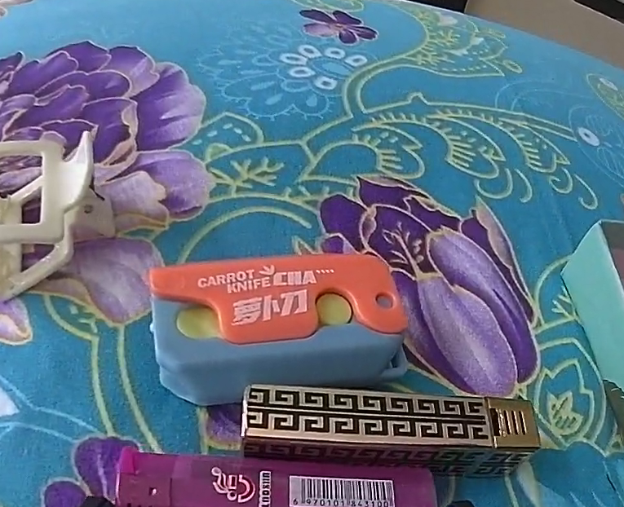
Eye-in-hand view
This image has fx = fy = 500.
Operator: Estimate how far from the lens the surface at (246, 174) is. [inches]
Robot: 7.5 inches or so.
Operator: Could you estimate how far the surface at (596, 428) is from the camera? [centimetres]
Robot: Looks like 14.4 centimetres.
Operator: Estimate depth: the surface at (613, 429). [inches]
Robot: 5.7 inches, roughly.
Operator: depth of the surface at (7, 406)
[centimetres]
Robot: Somewhere near 11.8 centimetres.
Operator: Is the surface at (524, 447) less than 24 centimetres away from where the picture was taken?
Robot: Yes
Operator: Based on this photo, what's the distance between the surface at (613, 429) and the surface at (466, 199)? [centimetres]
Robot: Roughly 10.8 centimetres in a straight line.
